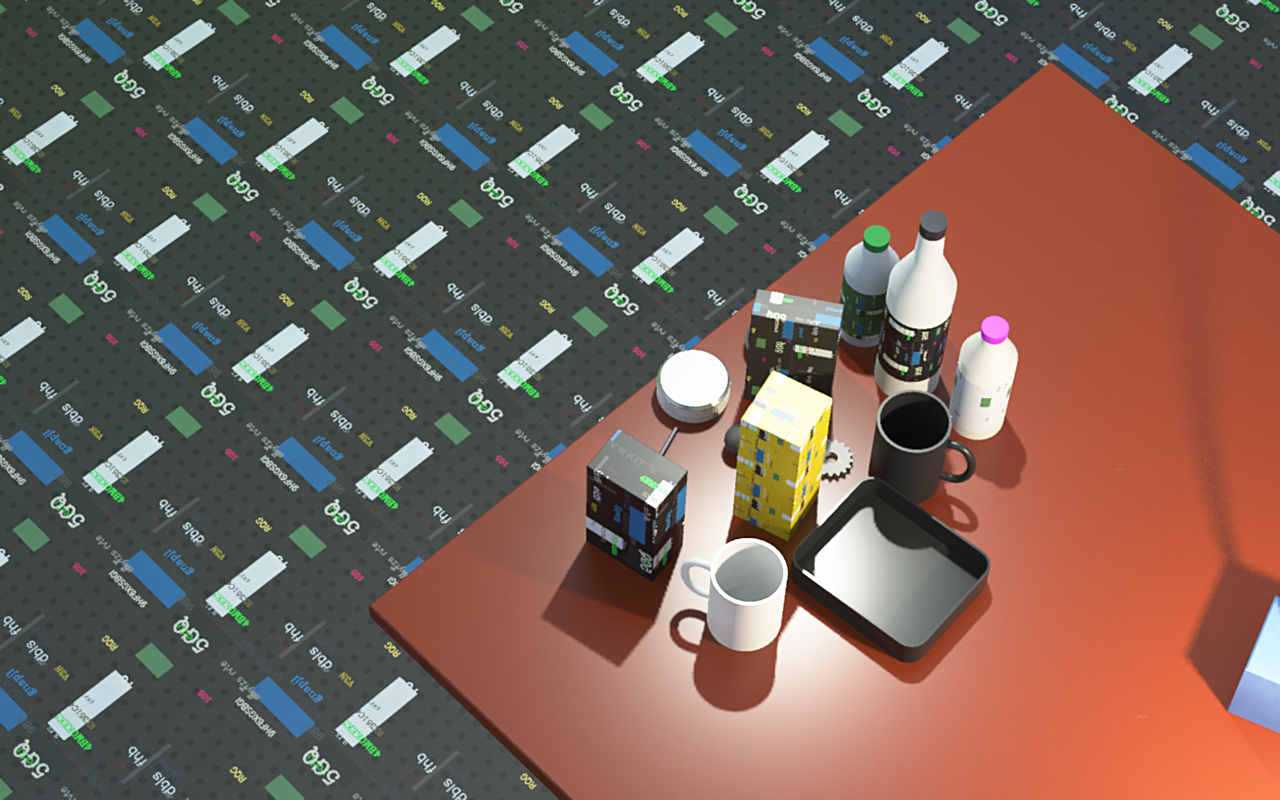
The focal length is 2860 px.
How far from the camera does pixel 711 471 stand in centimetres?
328.4

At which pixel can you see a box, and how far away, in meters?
(792, 341), 3.220 meters

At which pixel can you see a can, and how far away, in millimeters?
[693, 386], 3305 millimeters

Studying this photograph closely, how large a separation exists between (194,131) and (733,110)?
33.37 inches

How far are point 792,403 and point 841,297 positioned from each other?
28.4 centimetres

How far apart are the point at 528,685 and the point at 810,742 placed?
0.31 metres

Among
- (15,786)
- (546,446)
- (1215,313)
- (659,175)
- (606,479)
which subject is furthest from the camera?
(659,175)

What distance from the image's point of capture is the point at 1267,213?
174.35 inches

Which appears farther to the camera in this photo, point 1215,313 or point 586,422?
point 586,422

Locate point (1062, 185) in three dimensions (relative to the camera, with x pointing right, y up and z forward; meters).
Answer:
(0.521, 0.265, 3.522)

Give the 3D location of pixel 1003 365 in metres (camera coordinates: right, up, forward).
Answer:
(0.408, 0.039, 3.204)

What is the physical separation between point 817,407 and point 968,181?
0.55 m

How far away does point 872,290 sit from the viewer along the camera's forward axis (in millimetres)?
3286

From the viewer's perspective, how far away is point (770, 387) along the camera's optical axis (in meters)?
3.11

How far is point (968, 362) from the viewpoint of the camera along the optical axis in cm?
321.3

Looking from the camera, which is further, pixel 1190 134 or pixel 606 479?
pixel 1190 134

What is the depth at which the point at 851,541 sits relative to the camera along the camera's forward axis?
3.23 meters

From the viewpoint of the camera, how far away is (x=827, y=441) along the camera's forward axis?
10.825 feet

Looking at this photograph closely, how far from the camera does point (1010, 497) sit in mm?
3273
